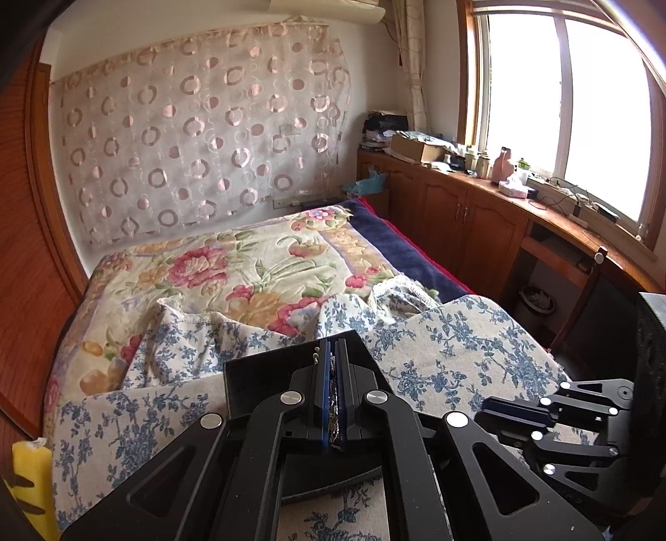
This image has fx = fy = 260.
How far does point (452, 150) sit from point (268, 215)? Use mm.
About 1470 mm.
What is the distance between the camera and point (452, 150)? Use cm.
About 140.9 cm.
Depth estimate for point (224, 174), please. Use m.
About 1.633 m.
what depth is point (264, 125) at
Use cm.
About 155.1 cm.
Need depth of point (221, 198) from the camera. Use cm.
About 172.1 cm.
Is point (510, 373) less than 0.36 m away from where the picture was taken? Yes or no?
Yes.
